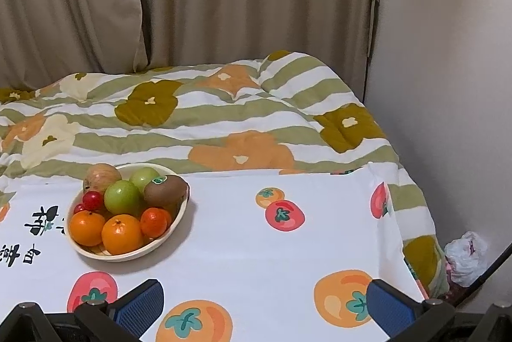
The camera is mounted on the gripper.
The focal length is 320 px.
Question: Which thirds line would the kiwi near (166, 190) have to cross the centre of the frame to reach: left or right?
Answer: right

Question: Taking max over x of the image's centre point and the kiwi, which would be picked, the object or the centre?
Answer: the centre

